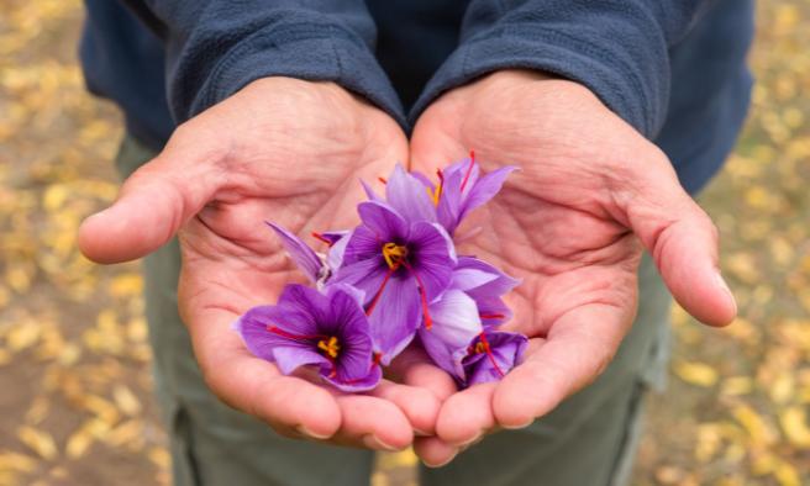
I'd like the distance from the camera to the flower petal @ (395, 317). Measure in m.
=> 0.629 m
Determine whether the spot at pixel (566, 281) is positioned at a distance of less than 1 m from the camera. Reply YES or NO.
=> YES
